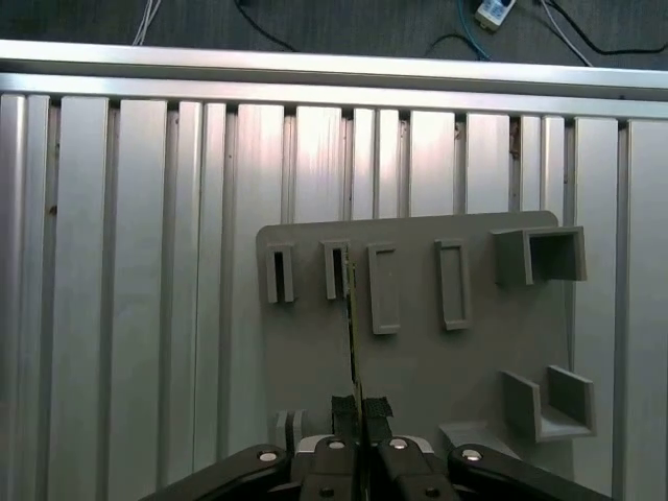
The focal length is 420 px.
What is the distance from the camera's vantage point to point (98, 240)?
10.91 inches

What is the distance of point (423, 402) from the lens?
0.277 metres

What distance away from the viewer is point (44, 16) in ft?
3.617

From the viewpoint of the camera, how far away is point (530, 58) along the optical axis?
115.4 cm

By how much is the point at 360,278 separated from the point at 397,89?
0.134 meters

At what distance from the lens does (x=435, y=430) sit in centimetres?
27.7

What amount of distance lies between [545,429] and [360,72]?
0.258m

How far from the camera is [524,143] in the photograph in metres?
0.292

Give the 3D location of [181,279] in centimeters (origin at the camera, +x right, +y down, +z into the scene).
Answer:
(-10.2, 1.5, 28.0)

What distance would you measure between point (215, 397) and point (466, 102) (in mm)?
267

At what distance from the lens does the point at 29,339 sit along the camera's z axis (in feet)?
0.896

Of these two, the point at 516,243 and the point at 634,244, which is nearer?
the point at 516,243

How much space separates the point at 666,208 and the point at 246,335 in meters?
0.312

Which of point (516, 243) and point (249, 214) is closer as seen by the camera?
point (516, 243)

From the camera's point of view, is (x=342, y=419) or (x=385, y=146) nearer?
(x=342, y=419)

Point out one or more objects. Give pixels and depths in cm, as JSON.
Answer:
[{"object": "grey holder plate", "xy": [419, 355], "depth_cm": 27.7}]

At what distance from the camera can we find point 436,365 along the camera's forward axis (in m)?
0.277

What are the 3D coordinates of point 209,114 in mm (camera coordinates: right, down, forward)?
(-84, -97, 282)
